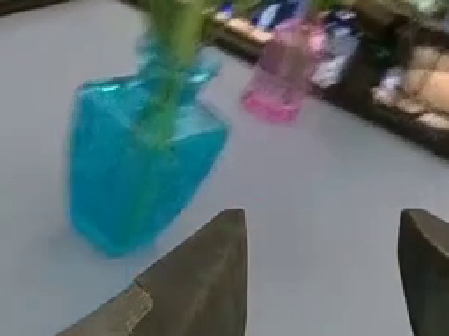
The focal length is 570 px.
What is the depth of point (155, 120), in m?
0.31
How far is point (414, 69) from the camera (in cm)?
74.0
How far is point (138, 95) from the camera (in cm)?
31.0
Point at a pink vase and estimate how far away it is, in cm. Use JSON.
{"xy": [275, 92], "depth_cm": 58.5}
